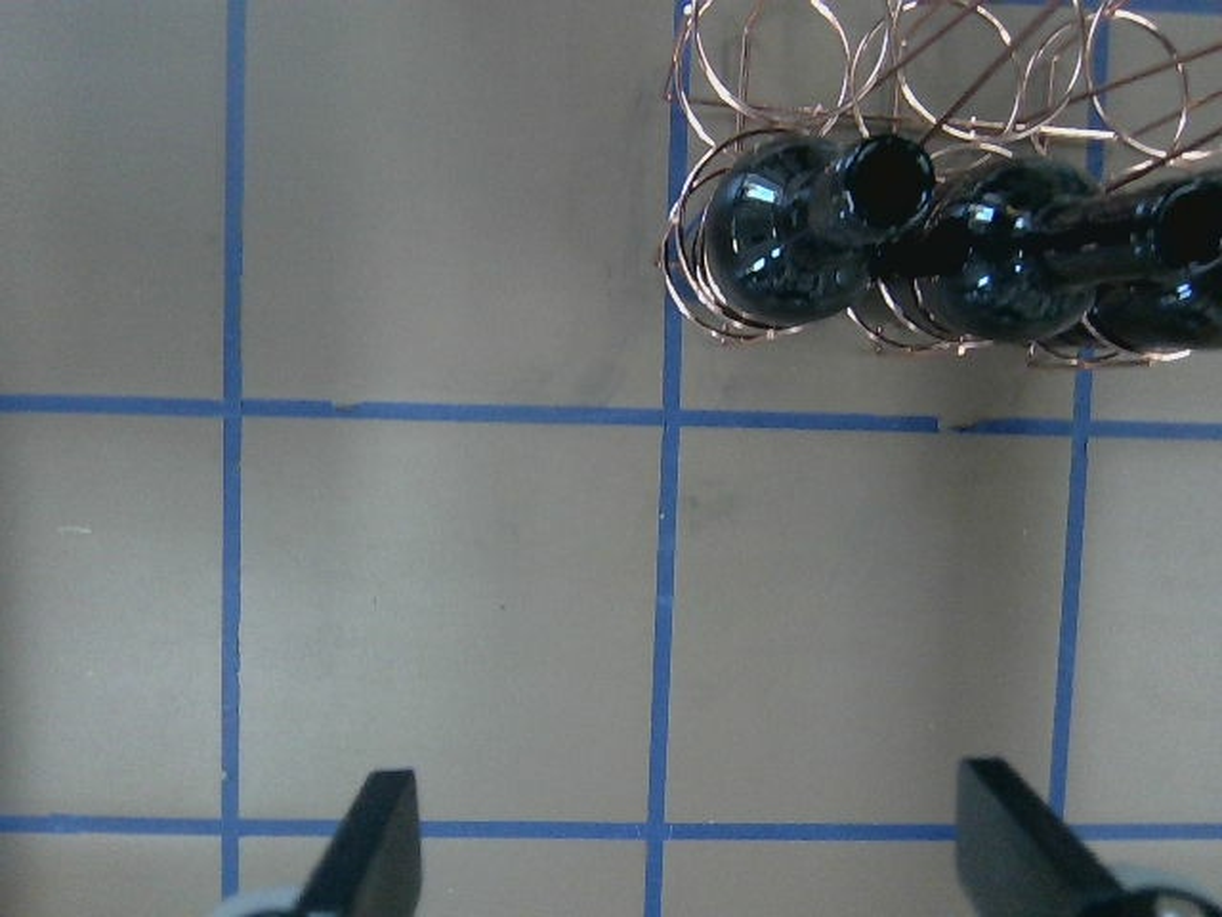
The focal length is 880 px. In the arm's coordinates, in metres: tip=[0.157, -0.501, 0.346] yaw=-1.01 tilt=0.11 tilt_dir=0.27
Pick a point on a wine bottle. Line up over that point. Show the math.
Wine bottle: pixel (799, 214)
Spot straight below the gripper: (620, 567)
Offset right in the picture: about 0.062 m
Offset up in the picture: about 0.148 m
Picture right, in the arm's axes = (cos(yaw), sin(yaw)) = (cos(-1.01), sin(-1.01)) = (0.532, -0.847)
Picture up, in the arm's axes = (-sin(yaw), cos(yaw)) = (0.847, 0.532)
Move = offset right * picture right + offset up * picture up = 0.062 * (0.532, -0.847) + 0.148 * (0.847, 0.532) = (0.158, 0.026) m
Goal = tip + move = (0.157, -0.501) + (0.158, 0.026) = (0.315, -0.475) m
Distance to move = sqrt(0.158^2 + 0.026^2) = 0.160 m
Already lined up (within 0.02 m)? 0.160 >= 0.02, so no
